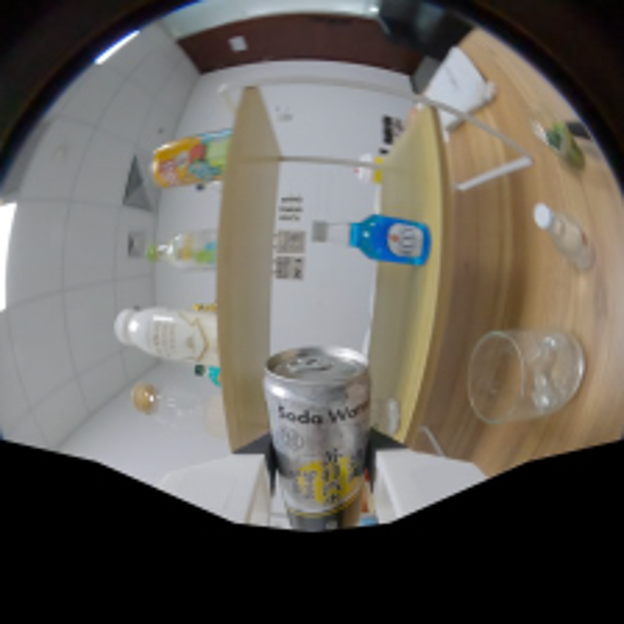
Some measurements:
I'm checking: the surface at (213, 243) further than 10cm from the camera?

Yes

